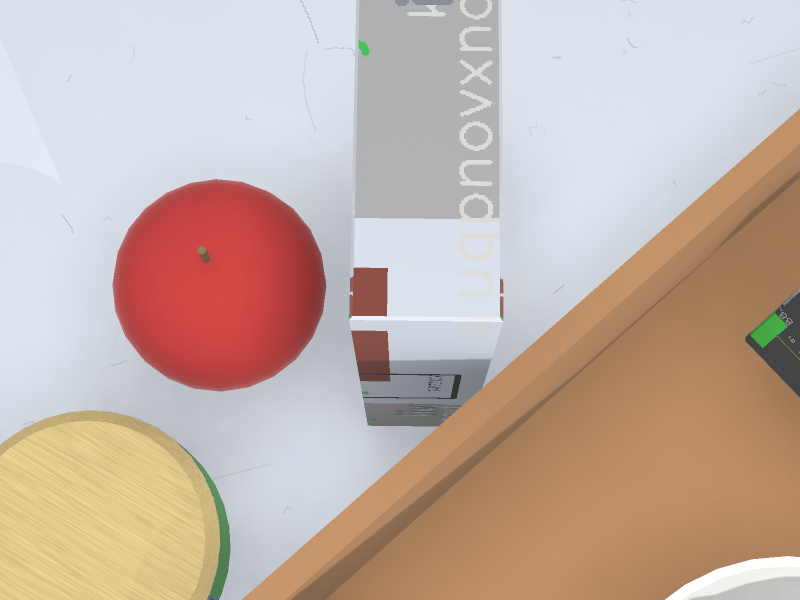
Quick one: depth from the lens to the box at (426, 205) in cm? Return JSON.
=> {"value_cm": 31.3}
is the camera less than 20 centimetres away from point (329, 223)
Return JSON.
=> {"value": false}
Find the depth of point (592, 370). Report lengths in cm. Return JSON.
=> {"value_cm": 46.5}
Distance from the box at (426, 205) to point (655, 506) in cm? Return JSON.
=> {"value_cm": 18.6}
